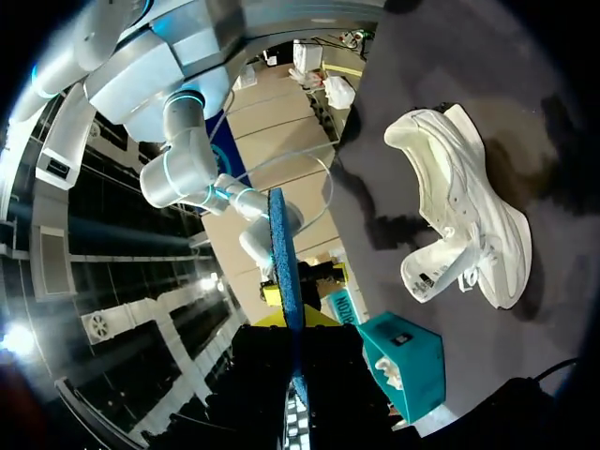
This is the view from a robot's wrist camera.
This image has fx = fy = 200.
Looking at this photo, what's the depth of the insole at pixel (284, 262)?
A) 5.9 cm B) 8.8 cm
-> B
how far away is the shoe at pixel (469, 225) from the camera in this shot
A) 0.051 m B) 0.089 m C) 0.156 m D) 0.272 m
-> C
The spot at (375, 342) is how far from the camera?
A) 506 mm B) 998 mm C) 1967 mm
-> A
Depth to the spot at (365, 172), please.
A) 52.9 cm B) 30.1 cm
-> A
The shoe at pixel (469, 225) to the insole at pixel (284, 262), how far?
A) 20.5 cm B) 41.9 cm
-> A
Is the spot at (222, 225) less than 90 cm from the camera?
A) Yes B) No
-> B
